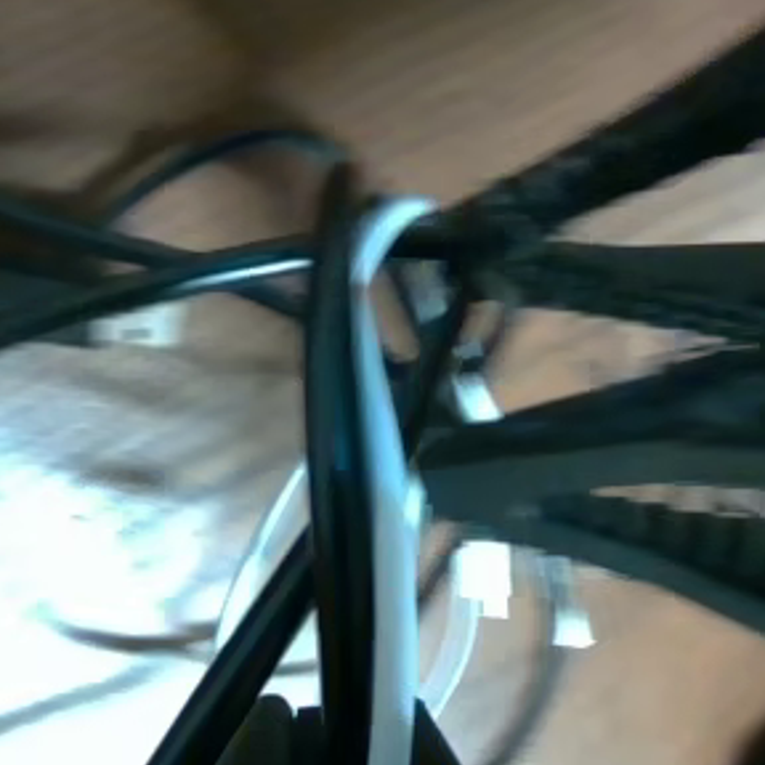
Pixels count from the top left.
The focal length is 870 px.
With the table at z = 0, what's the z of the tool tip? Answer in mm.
101 millimetres.
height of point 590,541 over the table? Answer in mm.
98 millimetres.
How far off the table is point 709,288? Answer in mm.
79 millimetres.
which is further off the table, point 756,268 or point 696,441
Point 696,441.
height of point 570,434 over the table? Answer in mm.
104 millimetres.
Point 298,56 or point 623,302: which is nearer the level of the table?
Point 298,56.
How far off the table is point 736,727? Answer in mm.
0 millimetres.
